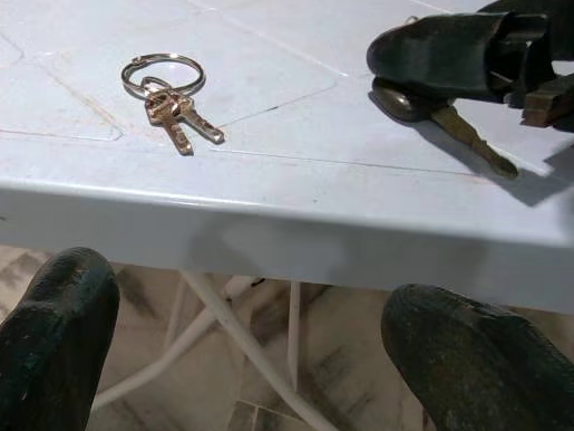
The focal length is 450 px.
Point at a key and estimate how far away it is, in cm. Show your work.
Position in the image: (409, 108)
Opposite edges: (372, 83), (493, 148)
Apparent span = sqrt((493 - 372)^2 + (148 - 83)^2) = 137 px
Real span: about 6.1 cm
Distance from the camera = focal length * real span / apparent span = 450 * 6.1 / 137 = 20.0 cm
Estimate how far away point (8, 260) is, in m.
1.07
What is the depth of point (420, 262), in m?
0.17
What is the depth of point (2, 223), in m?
0.19
